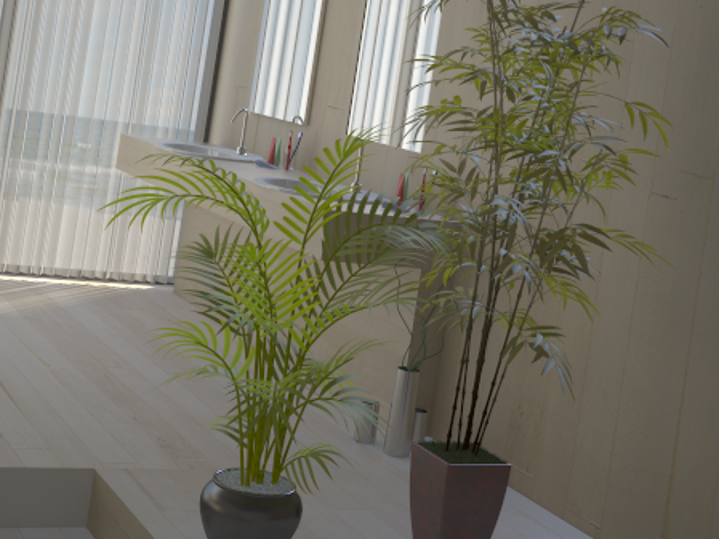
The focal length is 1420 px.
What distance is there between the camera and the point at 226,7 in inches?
287

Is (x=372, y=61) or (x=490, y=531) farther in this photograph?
(x=372, y=61)

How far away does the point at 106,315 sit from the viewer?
6445mm

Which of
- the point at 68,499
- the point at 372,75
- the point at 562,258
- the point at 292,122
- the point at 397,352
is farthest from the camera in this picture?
the point at 292,122

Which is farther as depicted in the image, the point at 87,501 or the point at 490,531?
the point at 87,501

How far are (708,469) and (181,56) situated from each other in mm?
4035

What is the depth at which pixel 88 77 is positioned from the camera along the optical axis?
22.8ft

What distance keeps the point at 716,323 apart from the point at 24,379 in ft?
8.12

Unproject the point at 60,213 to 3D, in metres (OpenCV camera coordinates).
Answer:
(-1.47, -0.27, 6.99)

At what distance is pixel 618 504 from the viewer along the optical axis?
4266mm

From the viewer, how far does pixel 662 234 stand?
414cm

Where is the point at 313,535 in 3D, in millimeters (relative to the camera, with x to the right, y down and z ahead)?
(-127, 709, 3990)

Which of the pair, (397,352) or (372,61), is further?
(372,61)

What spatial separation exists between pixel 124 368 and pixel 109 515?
1.47 metres

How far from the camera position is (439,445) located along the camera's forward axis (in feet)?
13.2

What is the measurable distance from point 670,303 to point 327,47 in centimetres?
256

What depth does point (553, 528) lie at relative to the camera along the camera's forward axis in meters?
4.39

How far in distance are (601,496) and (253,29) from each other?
11.2 ft

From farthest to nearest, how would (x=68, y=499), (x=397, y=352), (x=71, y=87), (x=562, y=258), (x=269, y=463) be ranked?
(x=71, y=87) → (x=397, y=352) → (x=269, y=463) → (x=68, y=499) → (x=562, y=258)

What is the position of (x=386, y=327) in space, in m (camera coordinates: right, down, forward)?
(0.10, 0.20, 5.28)

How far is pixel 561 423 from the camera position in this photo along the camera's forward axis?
14.9 ft

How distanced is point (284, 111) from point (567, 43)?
2.91m

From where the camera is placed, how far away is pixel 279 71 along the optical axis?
6.58m
